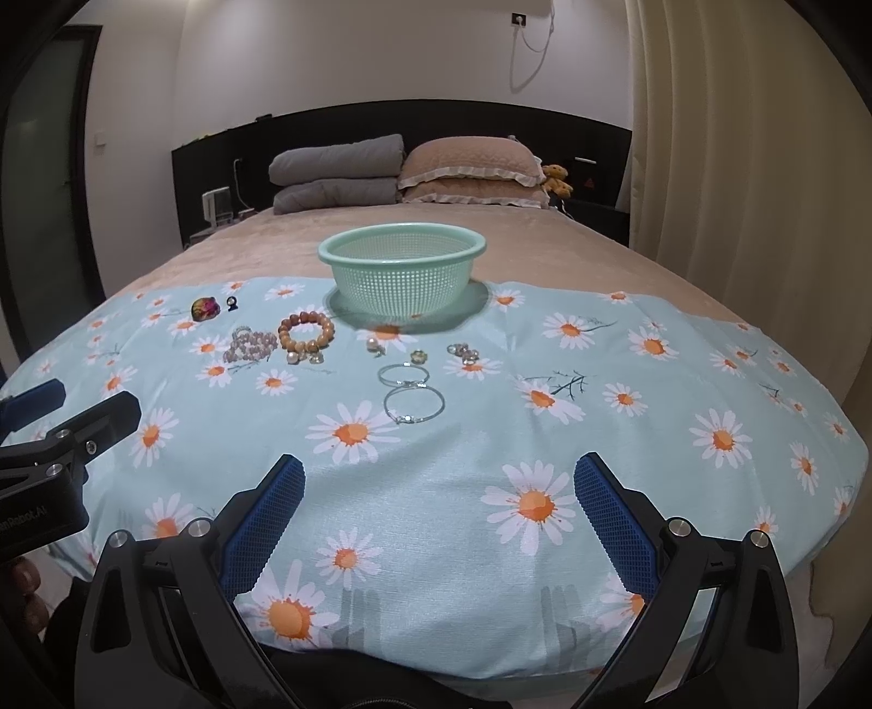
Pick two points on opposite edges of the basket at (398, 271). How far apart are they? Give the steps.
Actual span ≈ 15.2 cm
Edge pixels: (334, 275), (471, 267)
Apparent span = sqrt((471 - 334)^2 + (275 - 267)^2) = 137 px
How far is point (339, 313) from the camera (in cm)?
38.7
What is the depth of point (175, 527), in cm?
15.1
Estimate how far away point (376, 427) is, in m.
0.231
